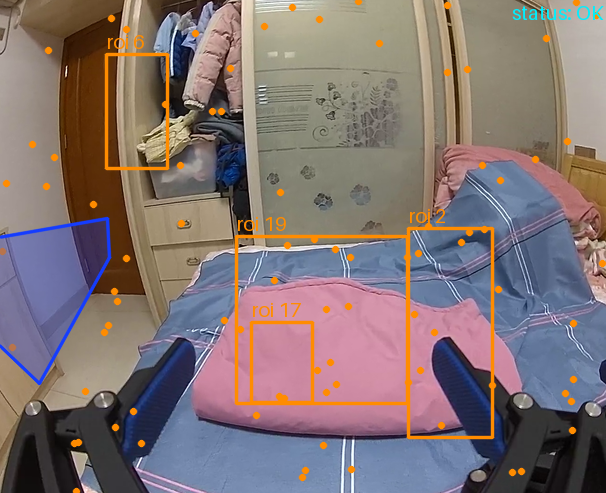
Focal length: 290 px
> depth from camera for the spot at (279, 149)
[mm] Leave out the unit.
1207
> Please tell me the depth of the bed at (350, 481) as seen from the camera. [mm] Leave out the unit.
300
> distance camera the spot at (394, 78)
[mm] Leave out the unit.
1124
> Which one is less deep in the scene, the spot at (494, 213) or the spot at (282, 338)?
spot at (282, 338)
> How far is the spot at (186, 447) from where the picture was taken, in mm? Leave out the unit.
350
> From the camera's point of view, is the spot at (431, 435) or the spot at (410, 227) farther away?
spot at (410, 227)
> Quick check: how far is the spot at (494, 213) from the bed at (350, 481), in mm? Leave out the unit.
866
